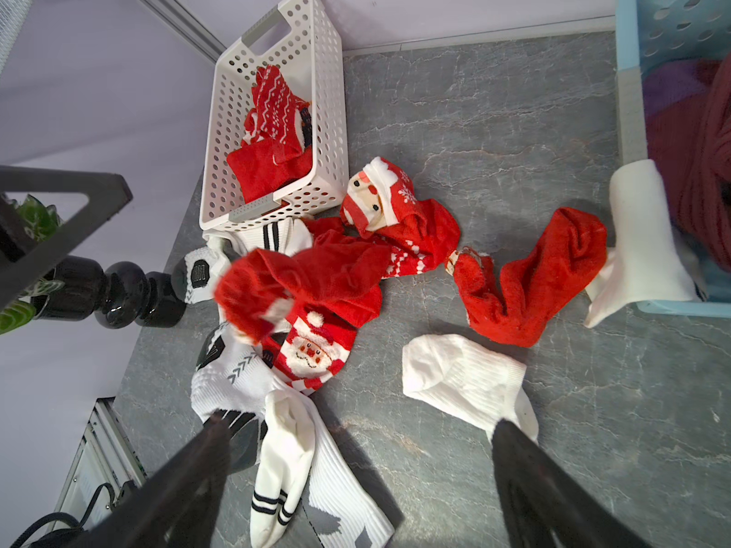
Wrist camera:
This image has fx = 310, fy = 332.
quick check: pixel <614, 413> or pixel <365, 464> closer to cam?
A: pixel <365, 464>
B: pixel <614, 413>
B: pixel <614, 413>
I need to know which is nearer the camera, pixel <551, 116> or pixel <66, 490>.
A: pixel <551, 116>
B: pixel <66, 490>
A: pixel <551, 116>
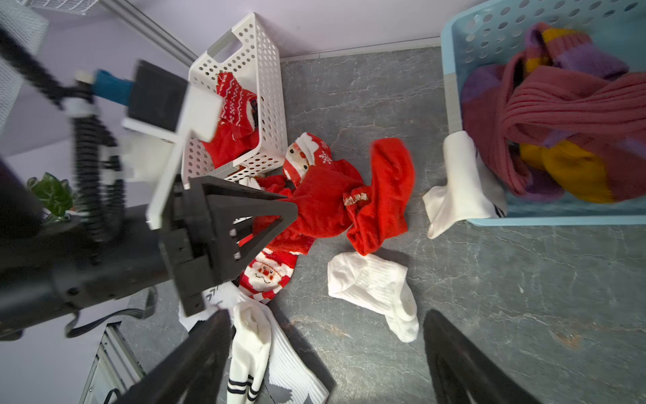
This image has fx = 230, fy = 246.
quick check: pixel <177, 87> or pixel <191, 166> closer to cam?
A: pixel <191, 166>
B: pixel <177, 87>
B: pixel <177, 87>
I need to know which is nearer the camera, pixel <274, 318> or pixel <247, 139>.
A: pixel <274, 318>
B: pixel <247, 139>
A: pixel <274, 318>
